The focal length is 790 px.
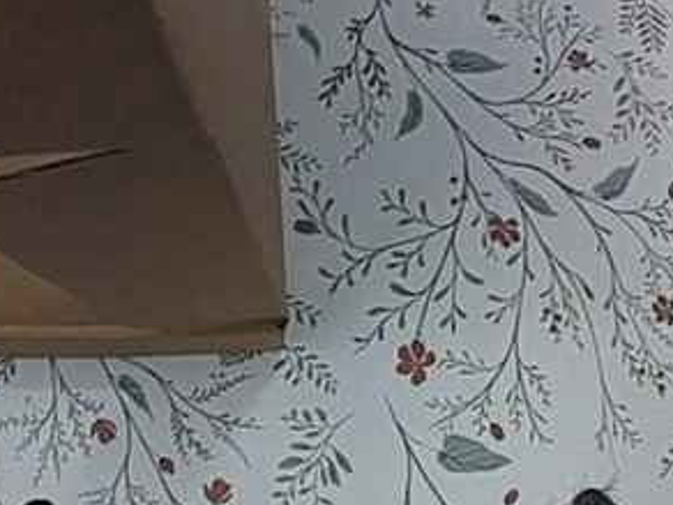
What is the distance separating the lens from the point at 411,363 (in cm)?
35.3

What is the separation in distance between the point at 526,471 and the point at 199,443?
0.479 ft

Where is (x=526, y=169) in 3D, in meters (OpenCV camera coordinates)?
(0.094, -0.040, 0.380)

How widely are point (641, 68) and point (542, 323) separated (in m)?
0.15

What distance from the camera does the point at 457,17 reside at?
40.0 cm

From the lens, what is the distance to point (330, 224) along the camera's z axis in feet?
1.21

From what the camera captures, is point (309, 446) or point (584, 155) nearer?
point (309, 446)

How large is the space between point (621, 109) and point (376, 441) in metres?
0.21

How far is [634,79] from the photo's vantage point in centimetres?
39.6

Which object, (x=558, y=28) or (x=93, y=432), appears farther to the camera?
(x=558, y=28)

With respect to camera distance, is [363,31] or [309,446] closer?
[309,446]

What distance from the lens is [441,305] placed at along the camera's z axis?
36.1cm

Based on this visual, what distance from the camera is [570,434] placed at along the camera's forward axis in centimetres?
34.8

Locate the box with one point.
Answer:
(58,116)

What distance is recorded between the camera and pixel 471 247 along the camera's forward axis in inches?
14.48

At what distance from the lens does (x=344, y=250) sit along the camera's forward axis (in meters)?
0.36

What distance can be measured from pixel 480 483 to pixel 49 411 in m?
0.20

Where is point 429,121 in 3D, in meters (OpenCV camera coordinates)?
(0.046, -0.064, 0.384)
